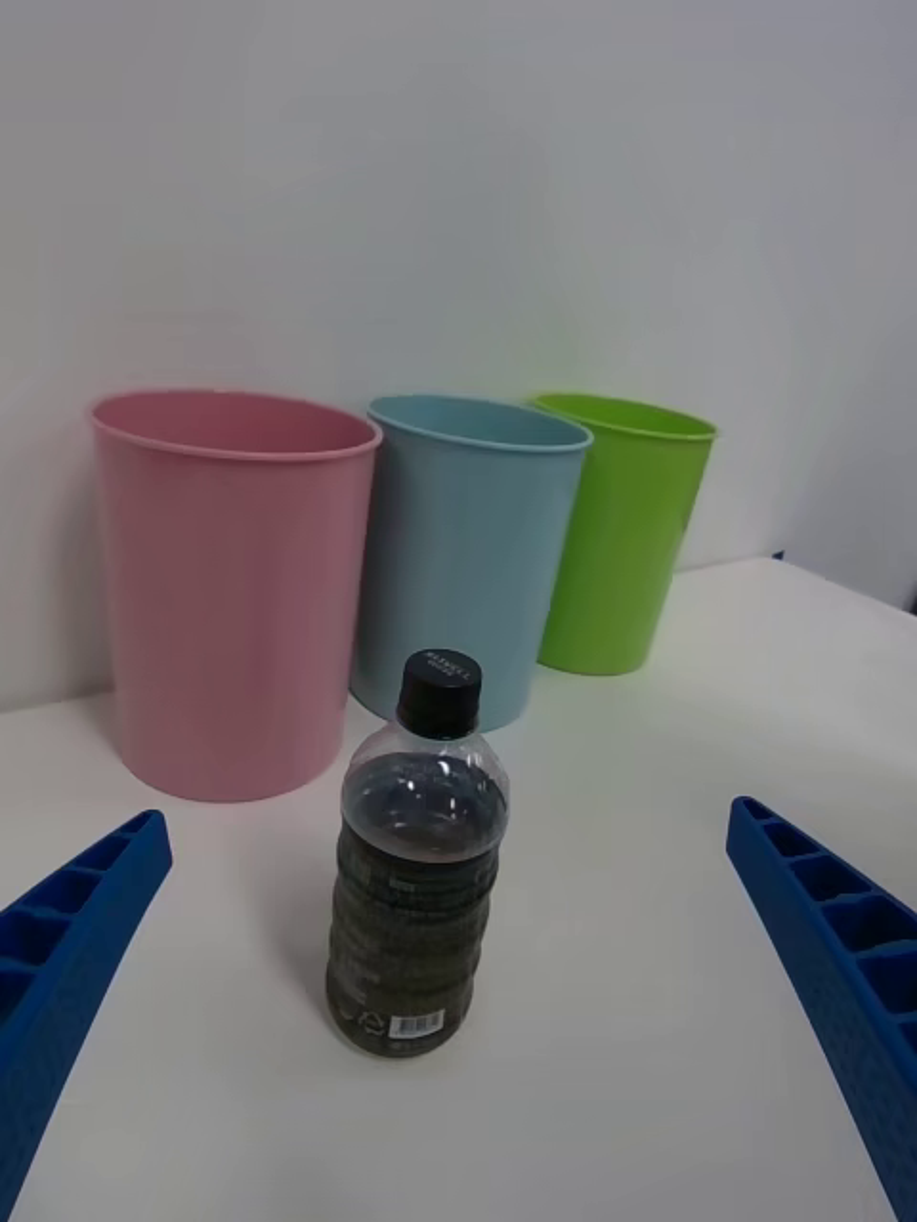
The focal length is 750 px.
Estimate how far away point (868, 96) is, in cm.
77.7
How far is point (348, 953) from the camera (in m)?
0.315
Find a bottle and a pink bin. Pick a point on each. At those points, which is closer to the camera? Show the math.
Bottle: pixel (419, 860), depth ~ 28.2 cm
Pink bin: pixel (230, 594), depth ~ 40.9 cm
Depths: 28.2 < 40.9
Closer: bottle
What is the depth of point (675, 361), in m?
0.777
